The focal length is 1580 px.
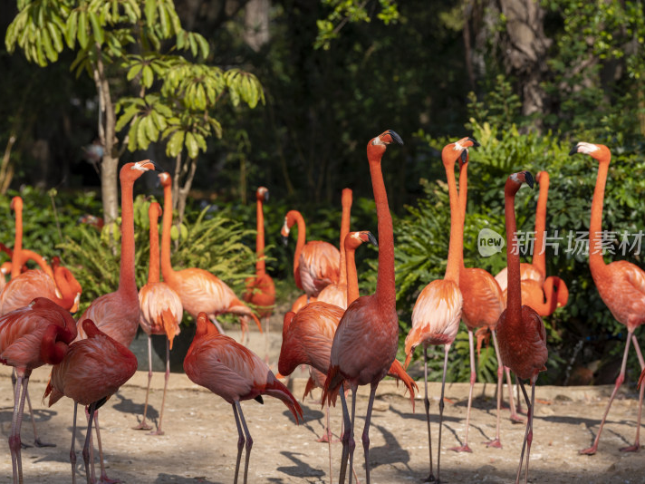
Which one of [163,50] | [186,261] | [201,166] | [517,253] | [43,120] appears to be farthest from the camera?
[201,166]

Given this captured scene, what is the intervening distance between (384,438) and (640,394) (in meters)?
1.87

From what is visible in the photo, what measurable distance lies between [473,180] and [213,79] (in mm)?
2710

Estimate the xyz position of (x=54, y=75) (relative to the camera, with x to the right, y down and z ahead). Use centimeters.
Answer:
(-418, -260, 2470)

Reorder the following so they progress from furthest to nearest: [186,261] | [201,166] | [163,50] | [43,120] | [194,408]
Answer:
[201,166] > [43,120] > [163,50] > [186,261] > [194,408]

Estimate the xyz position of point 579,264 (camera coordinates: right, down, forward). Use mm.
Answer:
(2263, 196, 13947)

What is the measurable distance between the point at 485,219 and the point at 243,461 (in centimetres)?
496

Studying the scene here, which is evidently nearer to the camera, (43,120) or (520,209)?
(520,209)

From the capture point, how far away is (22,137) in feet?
81.2

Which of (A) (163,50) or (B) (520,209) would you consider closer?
(B) (520,209)

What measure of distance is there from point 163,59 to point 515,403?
4626 millimetres

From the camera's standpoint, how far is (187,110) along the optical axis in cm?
1397

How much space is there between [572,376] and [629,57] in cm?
545

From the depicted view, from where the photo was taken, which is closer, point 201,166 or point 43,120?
point 43,120

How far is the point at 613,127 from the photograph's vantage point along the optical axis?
52.2 feet

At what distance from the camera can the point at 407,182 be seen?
2732 cm

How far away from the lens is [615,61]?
742 inches

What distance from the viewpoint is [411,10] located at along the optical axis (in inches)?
1260

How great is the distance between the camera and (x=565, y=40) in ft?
58.5

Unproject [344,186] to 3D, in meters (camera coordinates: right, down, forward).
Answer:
(0.37, -0.93, 26.30)

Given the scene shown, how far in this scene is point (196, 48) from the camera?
13.7 m

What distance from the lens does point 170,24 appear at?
42.8 ft

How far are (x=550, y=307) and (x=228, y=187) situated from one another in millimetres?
16747
